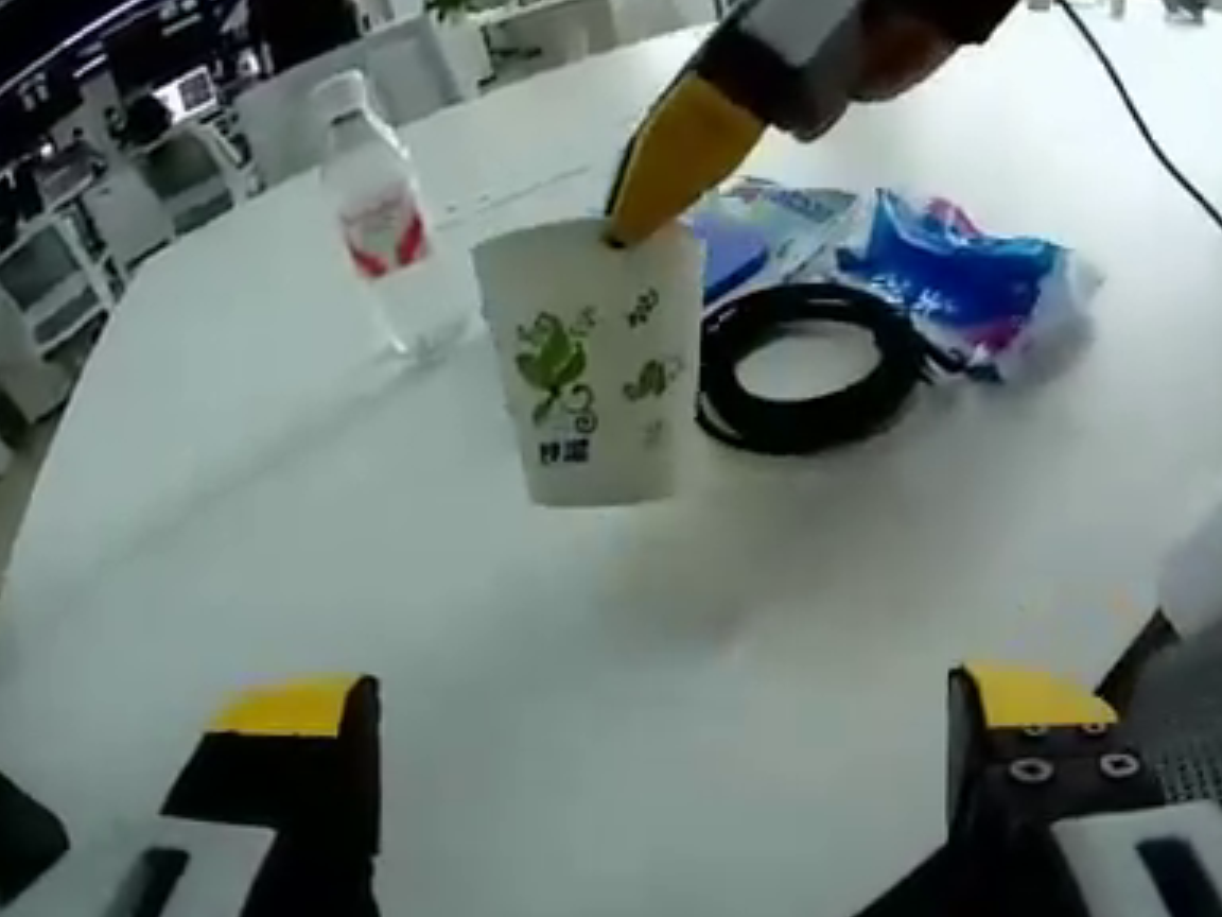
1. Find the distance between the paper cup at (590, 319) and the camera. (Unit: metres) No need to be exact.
0.18 metres
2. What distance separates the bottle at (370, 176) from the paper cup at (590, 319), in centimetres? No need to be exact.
22 centimetres
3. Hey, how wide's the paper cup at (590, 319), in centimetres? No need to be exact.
6 centimetres
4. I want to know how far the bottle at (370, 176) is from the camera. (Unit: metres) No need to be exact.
0.32 metres
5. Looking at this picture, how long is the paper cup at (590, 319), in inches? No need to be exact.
3 inches
